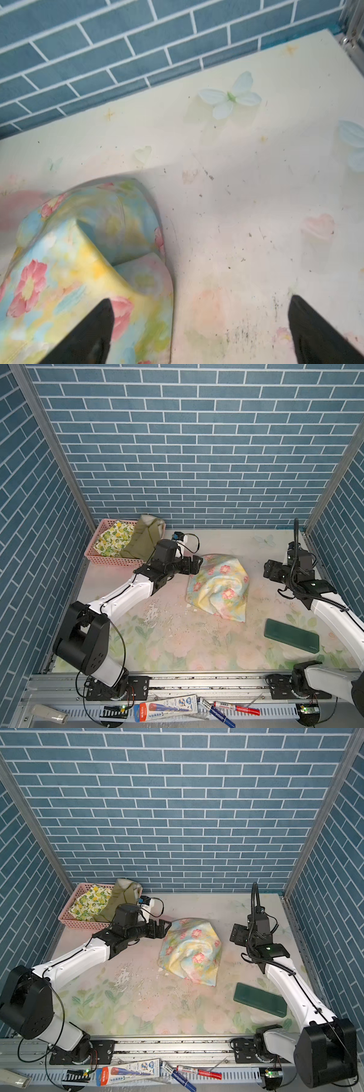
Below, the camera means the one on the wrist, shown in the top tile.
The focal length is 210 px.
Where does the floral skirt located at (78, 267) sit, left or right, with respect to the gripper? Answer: Left
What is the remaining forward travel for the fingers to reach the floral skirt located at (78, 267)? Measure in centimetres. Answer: Around 8 centimetres
